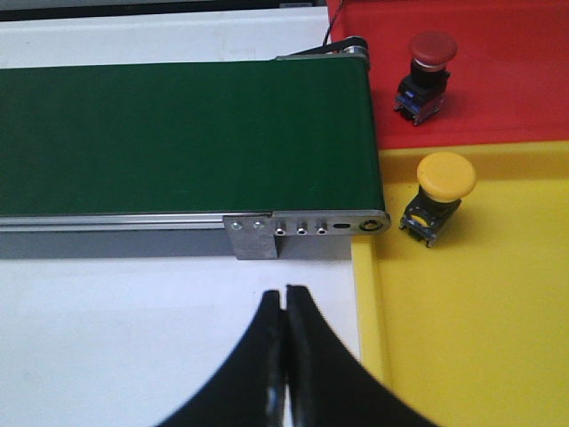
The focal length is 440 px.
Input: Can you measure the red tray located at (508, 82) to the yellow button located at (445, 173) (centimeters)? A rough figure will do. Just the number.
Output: 21
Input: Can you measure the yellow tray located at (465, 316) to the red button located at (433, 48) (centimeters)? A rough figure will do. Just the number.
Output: 21
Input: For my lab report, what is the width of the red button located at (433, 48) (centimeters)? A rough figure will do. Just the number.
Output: 4
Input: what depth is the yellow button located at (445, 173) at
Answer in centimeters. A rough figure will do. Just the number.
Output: 29
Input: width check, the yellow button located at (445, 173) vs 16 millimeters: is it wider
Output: yes
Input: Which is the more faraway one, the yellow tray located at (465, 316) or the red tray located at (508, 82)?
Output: red tray
